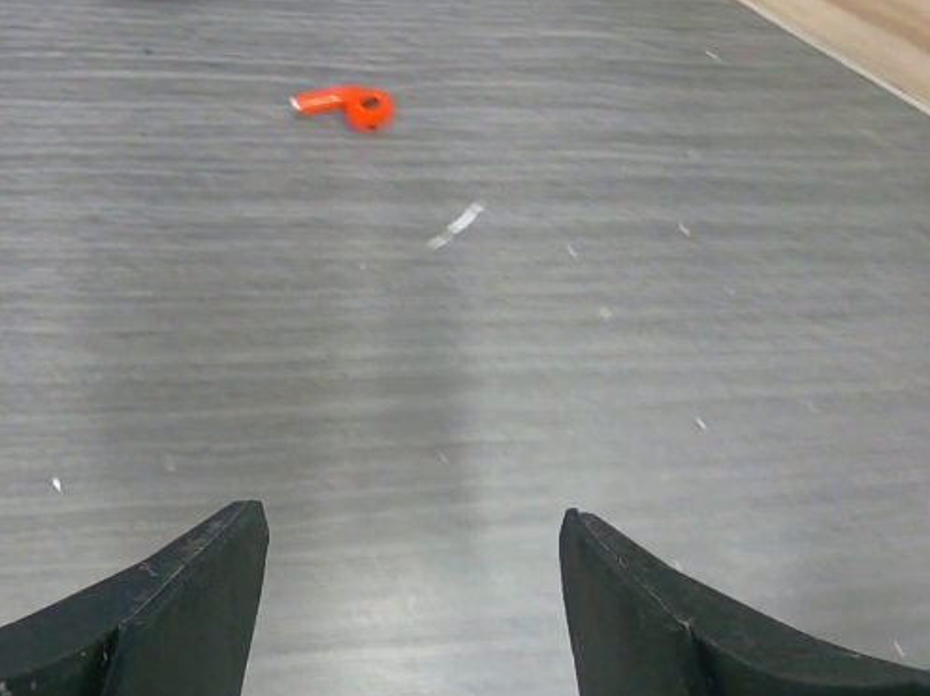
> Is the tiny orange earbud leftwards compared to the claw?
Yes
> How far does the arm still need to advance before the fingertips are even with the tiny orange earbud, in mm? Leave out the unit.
156
